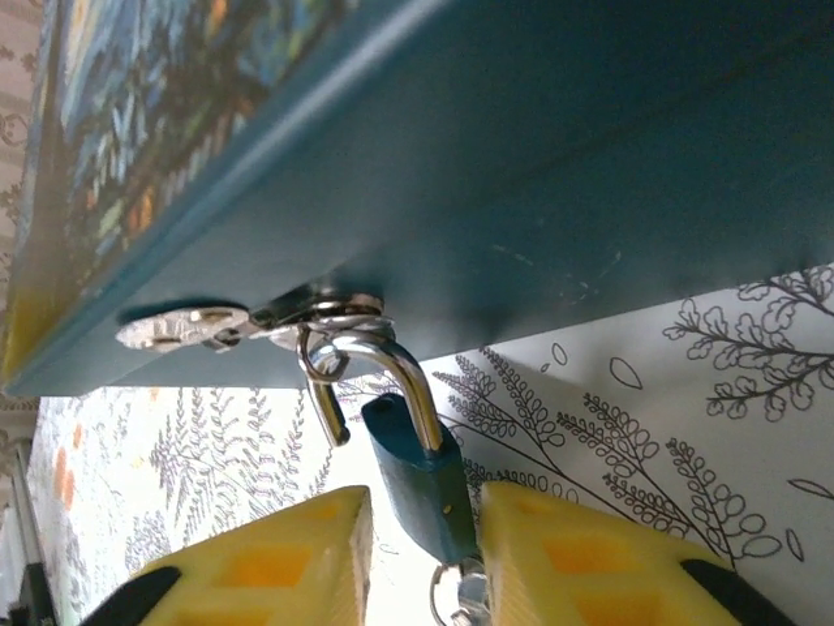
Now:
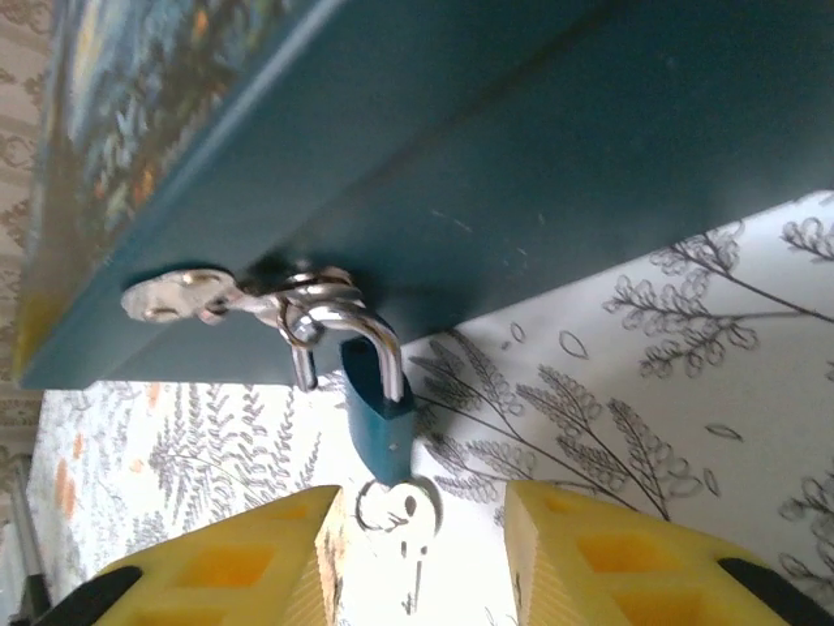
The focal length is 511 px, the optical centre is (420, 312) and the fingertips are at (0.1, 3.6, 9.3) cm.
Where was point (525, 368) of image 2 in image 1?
[569, 395]
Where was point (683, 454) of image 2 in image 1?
[759, 509]
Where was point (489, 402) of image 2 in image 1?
[525, 429]
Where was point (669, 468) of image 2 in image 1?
[741, 524]
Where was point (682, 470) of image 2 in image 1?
[757, 527]
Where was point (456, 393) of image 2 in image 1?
[487, 416]
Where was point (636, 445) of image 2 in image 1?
[700, 493]
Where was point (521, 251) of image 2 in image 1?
[584, 284]
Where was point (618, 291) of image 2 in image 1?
[682, 316]
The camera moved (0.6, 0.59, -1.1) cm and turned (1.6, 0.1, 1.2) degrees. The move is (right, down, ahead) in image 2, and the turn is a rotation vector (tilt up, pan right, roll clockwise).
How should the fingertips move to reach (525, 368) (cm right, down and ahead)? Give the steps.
Match in image 1: (569, 395)
Lens distortion: small
Corrected for the turn = (569, 395) rotated by (-1.6, -0.1, -1.2) degrees = (571, 407)
Disparity in x = 571 − 525 = 46 px
Pixels from centre = 571 − 420 = 151 px
Depth = (focal length × move right − pixels from centre × move ahead) ÷ disparity = (511 × 0.6 − 151 × (-1.1)) ÷ 46 = (306.6 − (-166.1)) ÷ 46 = 472.7 ÷ 46 = 10.3 cm
Right of the camera = (x − centre x) × depth ÷ focal length = (525 − 420) × 10.3 ÷ 511 = 2.1 cm
Down from the camera = (y − centre y) × depth ÷ focal length = (368 − 312) × 10.3 ÷ 511 = 1.1 cm
From the fingertips = (right, down, depth) − fingertips = (2.1, 1.1, 10.3) − (0.1, 3.6, 9.3) = (2.0, -2.5, 1.0) cm
Would closing now pinch that exact spot? no
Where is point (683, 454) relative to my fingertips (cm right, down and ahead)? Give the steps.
Match in image 1: (759, 509)
Lens distortion: small
Corrected for the turn = (759, 509) rotated by (-1.6, -0.1, -1.2) degrees = (766, 518)
Disparity in x = 766 − 683 = 83 px
Pixels from centre = 766 − 420 = 346 px
Depth = (focal length × move right − pixels from centre × move ahead) ÷ disparity = (511 × 0.6 − 346 × (-1.1)) ÷ 83 = (306.6 − (-380.6)) ÷ 83 = 687.2 ÷ 83 = 8.3 cm
Right of the camera = (x − centre x) × depth ÷ focal length = (683 − 420) × 8.3 ÷ 511 = 4.3 cm
Down from the camera = (y − centre y) × depth ÷ focal length = (454 − 312) × 8.3 ÷ 511 = 2.3 cm
From the fingertips = (right, down, depth) − fingertips = (4.3, 2.3, 8.3) − (0.1, 3.6, 9.3) = (4.2, -1.3, -1.0) cm
Would closing now pinch that exact spot? maybe
